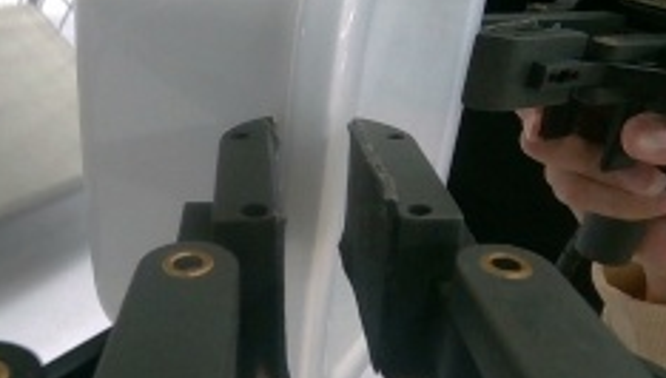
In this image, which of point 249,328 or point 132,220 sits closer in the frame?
point 249,328

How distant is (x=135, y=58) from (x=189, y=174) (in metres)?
0.030

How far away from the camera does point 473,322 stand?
7.2 centimetres

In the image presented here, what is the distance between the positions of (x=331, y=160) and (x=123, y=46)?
0.192ft

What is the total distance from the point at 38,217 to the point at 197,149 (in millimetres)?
264

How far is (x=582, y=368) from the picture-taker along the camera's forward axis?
0.061 meters

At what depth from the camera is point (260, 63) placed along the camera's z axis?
125 mm

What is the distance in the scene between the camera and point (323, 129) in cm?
12.1

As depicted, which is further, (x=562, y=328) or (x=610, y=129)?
(x=610, y=129)

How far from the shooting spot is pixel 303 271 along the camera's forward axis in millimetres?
128

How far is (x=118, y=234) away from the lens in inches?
6.40

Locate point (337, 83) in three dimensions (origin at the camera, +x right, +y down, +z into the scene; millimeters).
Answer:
(0, -20, 119)

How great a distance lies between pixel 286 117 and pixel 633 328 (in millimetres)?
274

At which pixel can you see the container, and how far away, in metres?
(237, 29), 0.126 metres

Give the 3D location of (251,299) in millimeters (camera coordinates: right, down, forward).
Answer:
(-11, 15, 82)

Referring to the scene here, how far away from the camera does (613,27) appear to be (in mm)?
243

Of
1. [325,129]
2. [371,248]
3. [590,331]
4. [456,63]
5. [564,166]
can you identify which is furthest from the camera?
[564,166]

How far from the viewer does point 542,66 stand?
0.647 feet
